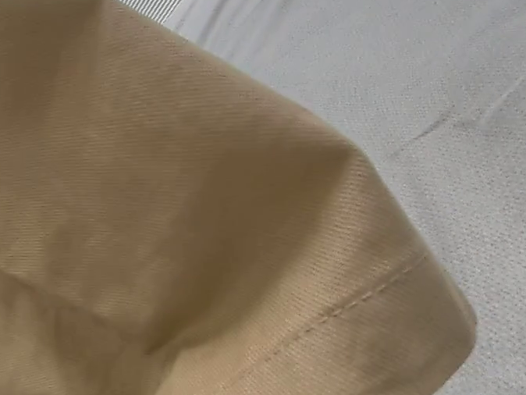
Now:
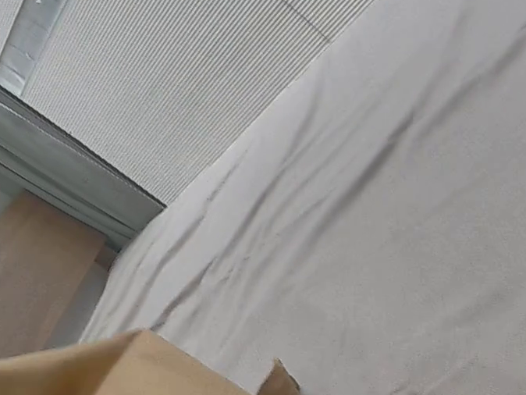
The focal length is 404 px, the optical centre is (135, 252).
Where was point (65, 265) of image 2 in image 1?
hidden
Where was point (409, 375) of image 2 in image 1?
[448, 95]
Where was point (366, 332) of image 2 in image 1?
[367, 69]
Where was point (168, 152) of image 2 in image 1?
hidden
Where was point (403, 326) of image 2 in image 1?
[424, 40]
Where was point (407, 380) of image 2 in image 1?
[448, 103]
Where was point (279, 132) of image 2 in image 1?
out of view
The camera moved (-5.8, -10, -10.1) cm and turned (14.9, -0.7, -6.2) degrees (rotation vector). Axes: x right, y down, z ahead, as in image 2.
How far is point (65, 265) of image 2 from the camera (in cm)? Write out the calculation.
In image 1: hidden, so can't triangulate
Depth by eye: about 146.5 cm
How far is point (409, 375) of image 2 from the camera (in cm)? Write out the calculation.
In image 1: (448, 95)
Lens distortion: too large to triangulate
Depth by eye: about 24.3 cm
